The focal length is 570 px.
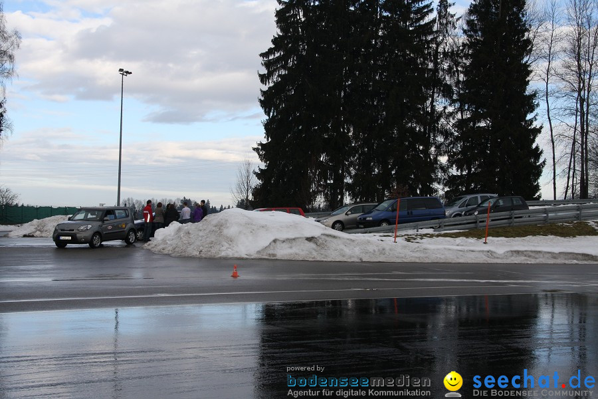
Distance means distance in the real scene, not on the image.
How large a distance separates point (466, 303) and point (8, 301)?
840 centimetres

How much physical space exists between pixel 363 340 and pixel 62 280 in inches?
338

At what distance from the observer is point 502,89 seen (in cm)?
4931

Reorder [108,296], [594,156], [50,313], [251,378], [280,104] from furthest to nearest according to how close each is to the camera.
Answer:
[594,156] → [280,104] → [108,296] → [50,313] → [251,378]

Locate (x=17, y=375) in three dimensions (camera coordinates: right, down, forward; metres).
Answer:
(-2.76, 1.72, 5.61)

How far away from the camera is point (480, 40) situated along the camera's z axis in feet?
167

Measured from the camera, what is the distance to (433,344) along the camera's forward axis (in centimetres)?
729

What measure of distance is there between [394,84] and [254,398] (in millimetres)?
44900

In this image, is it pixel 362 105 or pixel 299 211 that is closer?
pixel 299 211

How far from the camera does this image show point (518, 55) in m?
50.0

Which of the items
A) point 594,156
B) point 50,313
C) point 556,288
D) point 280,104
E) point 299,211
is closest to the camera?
point 50,313

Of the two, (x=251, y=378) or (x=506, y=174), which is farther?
(x=506, y=174)

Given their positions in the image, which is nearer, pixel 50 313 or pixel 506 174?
pixel 50 313

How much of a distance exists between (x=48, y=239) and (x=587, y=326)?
29.5 m

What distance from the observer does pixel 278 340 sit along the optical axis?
24.3 feet

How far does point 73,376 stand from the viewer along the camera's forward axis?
221 inches

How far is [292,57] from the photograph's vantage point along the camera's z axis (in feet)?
155

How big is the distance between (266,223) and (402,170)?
85.8 feet

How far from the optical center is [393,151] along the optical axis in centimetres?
4653

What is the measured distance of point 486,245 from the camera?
2527 cm

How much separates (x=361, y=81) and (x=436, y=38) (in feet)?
32.0

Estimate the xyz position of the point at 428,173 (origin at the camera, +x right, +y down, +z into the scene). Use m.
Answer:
(10.57, -2.09, 46.88)

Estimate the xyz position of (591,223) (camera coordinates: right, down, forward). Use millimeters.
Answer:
(16636, 1382, 32656)
